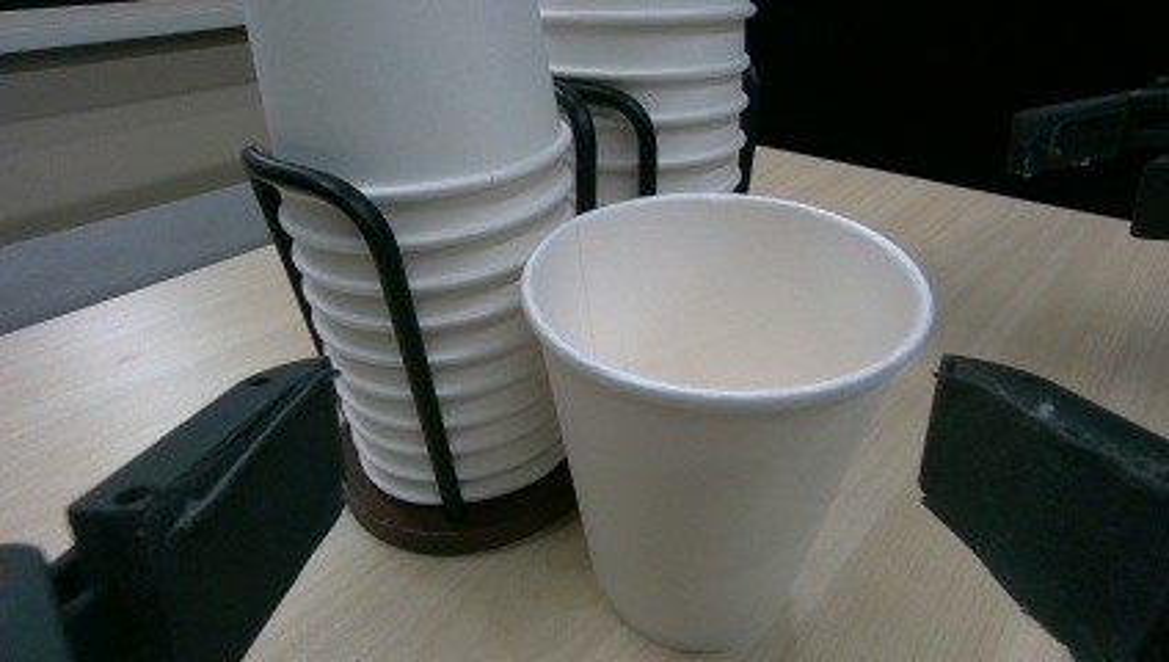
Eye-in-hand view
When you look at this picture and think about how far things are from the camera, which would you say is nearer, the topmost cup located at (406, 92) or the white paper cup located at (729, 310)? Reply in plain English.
Depth-wise, of the topmost cup located at (406, 92) and the white paper cup located at (729, 310), the nearer is the topmost cup.
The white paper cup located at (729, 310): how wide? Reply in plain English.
Width-wise, the white paper cup located at (729, 310) comes in at 3.0 in.
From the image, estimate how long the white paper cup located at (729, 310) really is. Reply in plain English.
The estimated length of the white paper cup located at (729, 310) is 4.4 in.
